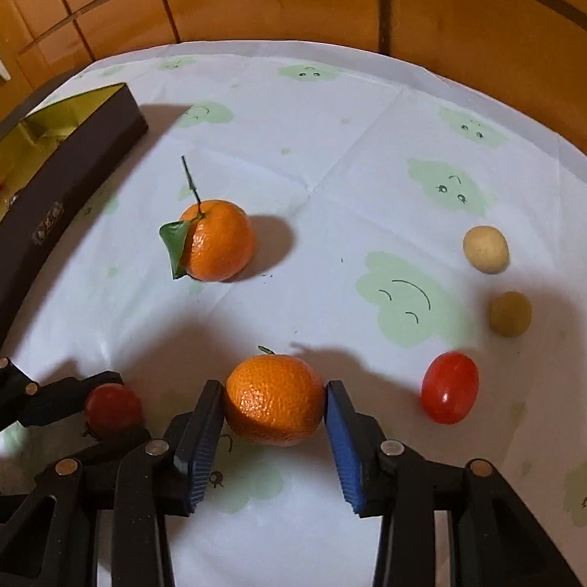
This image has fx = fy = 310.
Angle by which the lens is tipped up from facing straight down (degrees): 25
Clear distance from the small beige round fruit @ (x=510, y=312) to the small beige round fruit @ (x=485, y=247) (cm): 1.7
